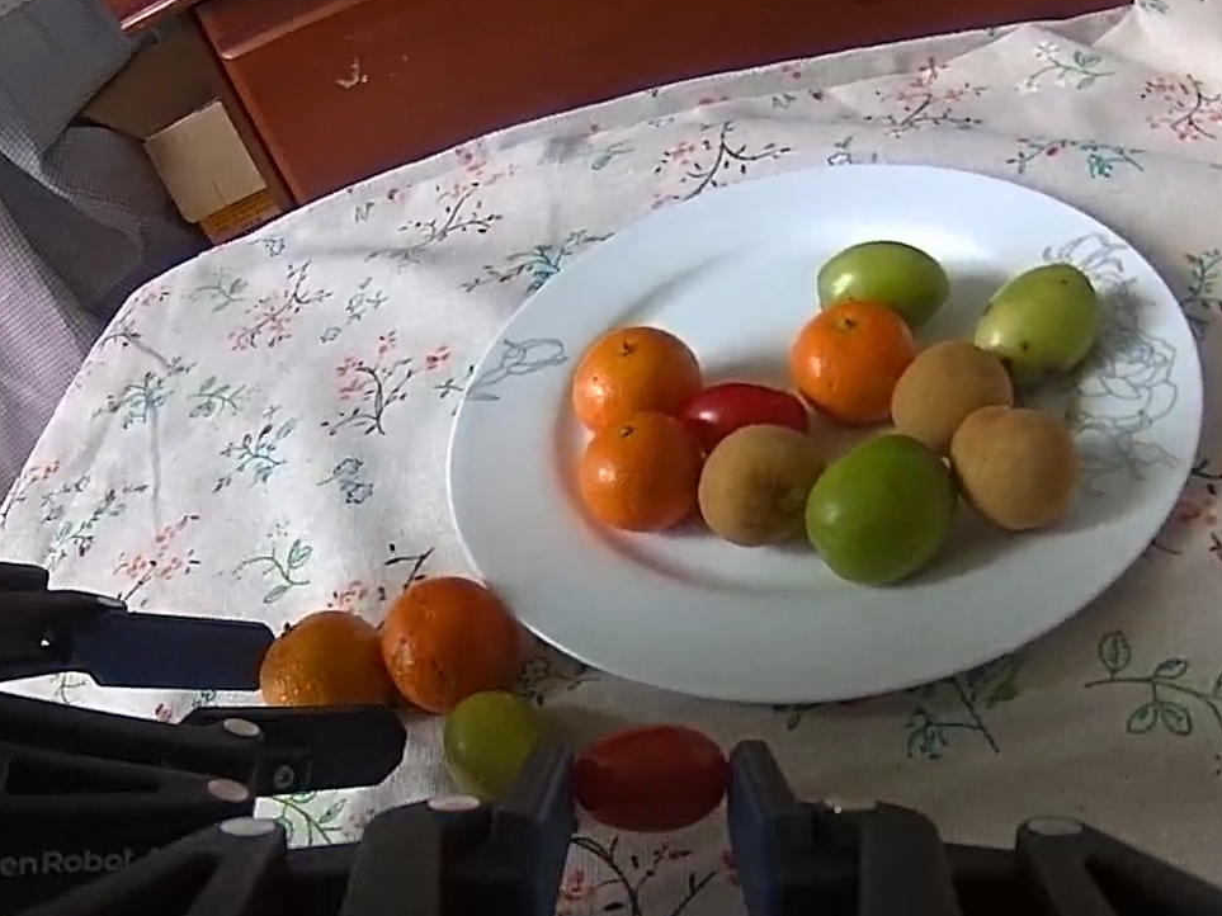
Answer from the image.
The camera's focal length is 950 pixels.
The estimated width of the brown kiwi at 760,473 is 2.4 centimeters.
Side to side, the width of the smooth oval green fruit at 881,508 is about 3.2 centimeters.
